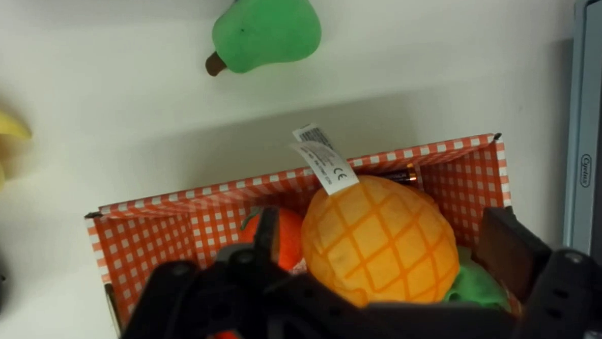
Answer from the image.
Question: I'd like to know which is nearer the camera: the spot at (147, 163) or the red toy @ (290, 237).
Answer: the red toy @ (290, 237)

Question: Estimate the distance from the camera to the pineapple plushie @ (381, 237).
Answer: about 19.8 centimetres

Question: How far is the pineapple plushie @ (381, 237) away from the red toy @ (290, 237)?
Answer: about 8.5 centimetres

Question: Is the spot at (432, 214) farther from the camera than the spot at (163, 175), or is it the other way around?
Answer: the spot at (163, 175)

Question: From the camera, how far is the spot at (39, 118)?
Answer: about 32.1 centimetres

